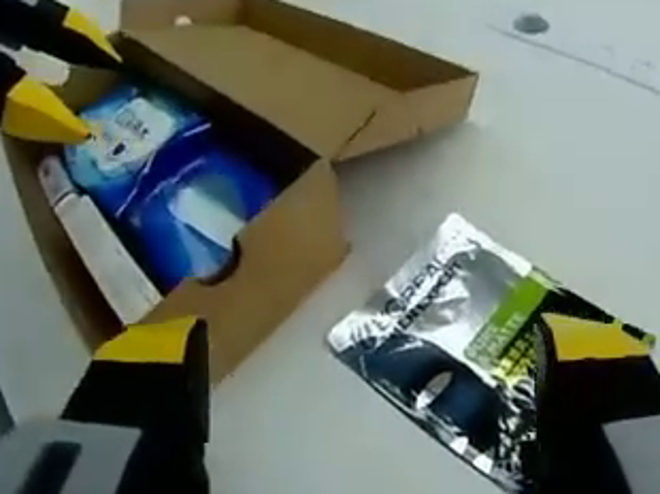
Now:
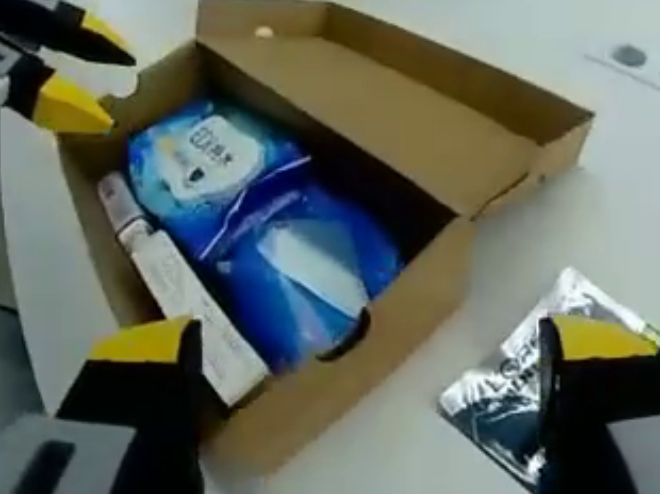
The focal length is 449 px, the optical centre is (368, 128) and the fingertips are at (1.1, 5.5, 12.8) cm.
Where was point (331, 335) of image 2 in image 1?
[215, 267]
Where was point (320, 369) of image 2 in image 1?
[201, 292]
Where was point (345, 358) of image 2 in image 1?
[226, 285]
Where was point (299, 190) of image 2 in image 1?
[204, 156]
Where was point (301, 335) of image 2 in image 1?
[193, 271]
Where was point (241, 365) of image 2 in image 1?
[144, 300]
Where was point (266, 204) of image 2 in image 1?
[177, 171]
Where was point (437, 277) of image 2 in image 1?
[310, 218]
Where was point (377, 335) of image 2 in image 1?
[252, 265]
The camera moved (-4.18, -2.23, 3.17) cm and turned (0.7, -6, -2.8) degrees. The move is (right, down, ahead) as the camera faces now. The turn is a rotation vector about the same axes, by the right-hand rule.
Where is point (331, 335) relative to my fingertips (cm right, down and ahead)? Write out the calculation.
In image 1: (215, 267)
Lens distortion: too large to triangulate
Estimated depth ≈ 19.3 cm
Right of the camera ≈ -1.7 cm
Down from the camera ≈ 9.7 cm
Offset = (right, down, depth) − fingertips = (-1.7, 9.7, 19.3) − (1.1, 5.5, 12.8) = (-2.8, 4.2, 6.5) cm
Is that point where the fingertips would close? no
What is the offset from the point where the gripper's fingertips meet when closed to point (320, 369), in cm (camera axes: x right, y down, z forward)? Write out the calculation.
In image 1: (201, 292)
Lens distortion: too large to triangulate
Estimated depth ≈ 16.1 cm
Right of the camera ≈ -1.9 cm
Down from the camera ≈ 9.7 cm
Offset = (right, down, depth) − fingertips = (-1.9, 9.7, 16.1) − (1.1, 5.5, 12.8) = (-3.0, 4.2, 3.3) cm
Is that point where the fingertips would close? no
